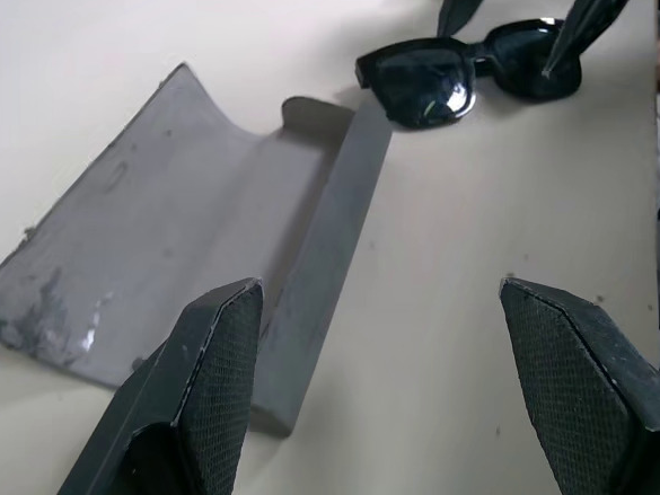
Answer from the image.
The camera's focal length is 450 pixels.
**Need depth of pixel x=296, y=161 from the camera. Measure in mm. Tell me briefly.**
In this image, the depth of pixel x=296, y=161 is roughly 237 mm.

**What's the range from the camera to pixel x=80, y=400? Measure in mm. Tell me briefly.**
The z-distance from the camera to pixel x=80, y=400 is 164 mm.

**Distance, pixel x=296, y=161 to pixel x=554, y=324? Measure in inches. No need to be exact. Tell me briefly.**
Taking depth into account, pixel x=296, y=161 and pixel x=554, y=324 are 7 in apart.

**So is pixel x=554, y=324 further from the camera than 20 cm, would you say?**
No

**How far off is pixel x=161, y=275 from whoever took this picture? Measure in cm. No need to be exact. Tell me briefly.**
From the viewpoint of this photo, pixel x=161, y=275 is 20 cm away.

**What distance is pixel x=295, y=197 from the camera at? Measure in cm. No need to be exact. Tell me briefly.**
From the viewpoint of this photo, pixel x=295, y=197 is 22 cm away.

